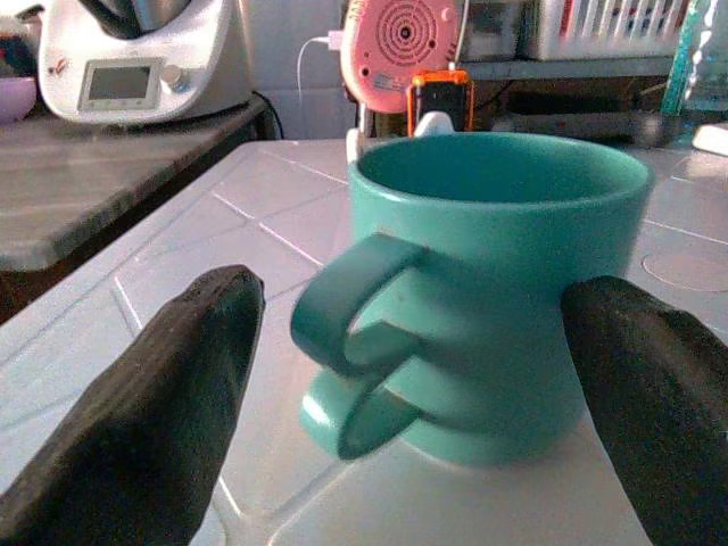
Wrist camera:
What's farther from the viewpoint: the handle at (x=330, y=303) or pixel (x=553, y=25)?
Pixel (x=553, y=25) sits farther back.
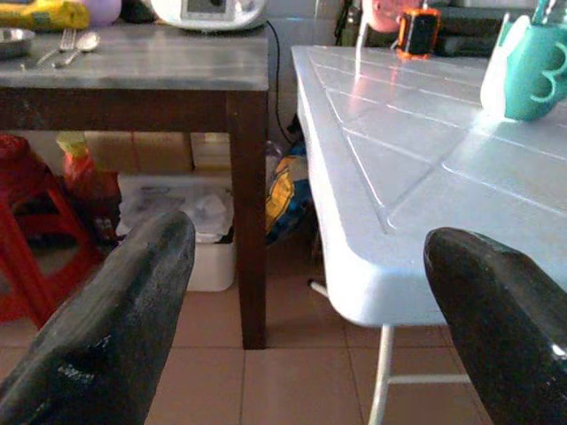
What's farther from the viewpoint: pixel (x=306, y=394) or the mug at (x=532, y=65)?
Pixel (x=306, y=394) sits farther back.
